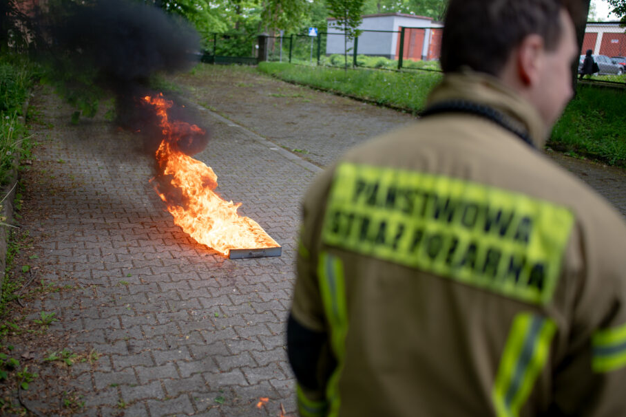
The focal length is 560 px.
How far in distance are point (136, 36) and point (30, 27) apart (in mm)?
1981

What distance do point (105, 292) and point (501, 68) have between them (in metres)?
4.33

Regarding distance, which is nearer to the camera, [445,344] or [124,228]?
[445,344]

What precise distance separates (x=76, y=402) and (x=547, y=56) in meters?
3.28

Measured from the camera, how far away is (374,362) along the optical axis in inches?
53.0

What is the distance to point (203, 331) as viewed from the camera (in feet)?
14.3

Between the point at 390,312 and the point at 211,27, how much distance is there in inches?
1479

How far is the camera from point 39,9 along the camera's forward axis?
7.92 m

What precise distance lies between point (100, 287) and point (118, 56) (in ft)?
11.5

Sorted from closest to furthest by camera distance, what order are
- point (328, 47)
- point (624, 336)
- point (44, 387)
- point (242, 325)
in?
point (624, 336)
point (44, 387)
point (242, 325)
point (328, 47)

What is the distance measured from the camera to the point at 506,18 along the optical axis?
4.23 feet

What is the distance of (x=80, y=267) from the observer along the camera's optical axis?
17.5 feet

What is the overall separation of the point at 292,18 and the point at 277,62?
13872 millimetres

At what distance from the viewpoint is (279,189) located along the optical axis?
855 centimetres

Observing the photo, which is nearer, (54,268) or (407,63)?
(54,268)

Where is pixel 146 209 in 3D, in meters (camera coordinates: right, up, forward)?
(-2.13, -0.01, 7.16)

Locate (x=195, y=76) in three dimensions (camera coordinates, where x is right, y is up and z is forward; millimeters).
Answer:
(-5271, 5902, 25027)

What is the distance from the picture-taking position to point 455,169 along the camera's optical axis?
1260 mm

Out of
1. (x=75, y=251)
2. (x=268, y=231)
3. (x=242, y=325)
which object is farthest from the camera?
(x=268, y=231)

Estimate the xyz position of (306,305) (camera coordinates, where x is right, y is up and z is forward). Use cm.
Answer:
(-2, -27, 159)

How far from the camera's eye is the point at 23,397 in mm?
3420

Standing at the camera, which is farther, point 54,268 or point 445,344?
point 54,268

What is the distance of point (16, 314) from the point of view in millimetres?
4365
